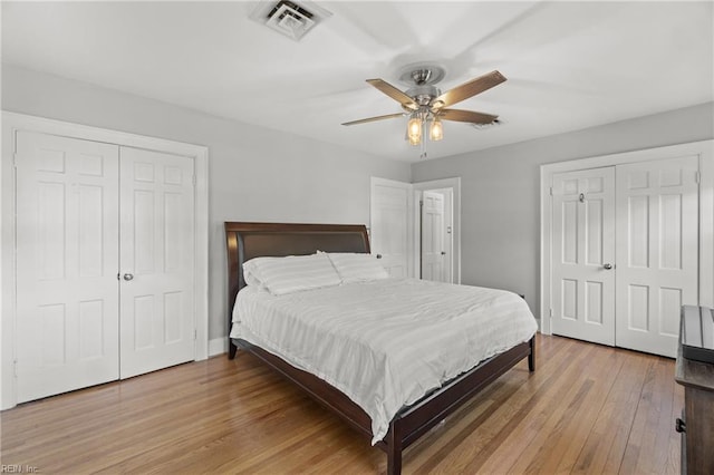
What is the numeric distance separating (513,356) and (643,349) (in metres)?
1.94

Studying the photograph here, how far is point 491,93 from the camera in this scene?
9.40 ft

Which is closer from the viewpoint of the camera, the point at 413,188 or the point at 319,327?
the point at 319,327

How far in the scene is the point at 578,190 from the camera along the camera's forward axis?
3900 mm

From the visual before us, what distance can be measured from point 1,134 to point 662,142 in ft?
19.4

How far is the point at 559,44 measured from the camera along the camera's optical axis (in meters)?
2.10

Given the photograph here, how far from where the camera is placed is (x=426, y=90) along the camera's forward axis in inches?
96.3

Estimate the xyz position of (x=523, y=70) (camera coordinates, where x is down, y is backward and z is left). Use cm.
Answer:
(-128, -246, -128)

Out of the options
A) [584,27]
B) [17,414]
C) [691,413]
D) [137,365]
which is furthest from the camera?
[137,365]

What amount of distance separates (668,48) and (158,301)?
4.53 metres

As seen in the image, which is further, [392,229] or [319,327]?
[392,229]

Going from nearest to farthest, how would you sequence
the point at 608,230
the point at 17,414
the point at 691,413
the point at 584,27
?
the point at 691,413, the point at 584,27, the point at 17,414, the point at 608,230

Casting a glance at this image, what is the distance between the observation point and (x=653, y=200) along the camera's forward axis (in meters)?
3.40

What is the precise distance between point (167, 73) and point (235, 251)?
5.60ft

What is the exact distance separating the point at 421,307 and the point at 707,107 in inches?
138

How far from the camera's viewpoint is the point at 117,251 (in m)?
2.85

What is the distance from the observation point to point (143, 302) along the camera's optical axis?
3002mm

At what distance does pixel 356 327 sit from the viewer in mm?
1967

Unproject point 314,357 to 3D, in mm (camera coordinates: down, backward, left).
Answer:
(786, -2104, 281)

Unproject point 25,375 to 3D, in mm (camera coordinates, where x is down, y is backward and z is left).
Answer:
(1052, -2451, 2534)

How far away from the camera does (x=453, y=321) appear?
212cm

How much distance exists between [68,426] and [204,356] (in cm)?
122

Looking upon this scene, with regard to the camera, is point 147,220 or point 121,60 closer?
point 121,60
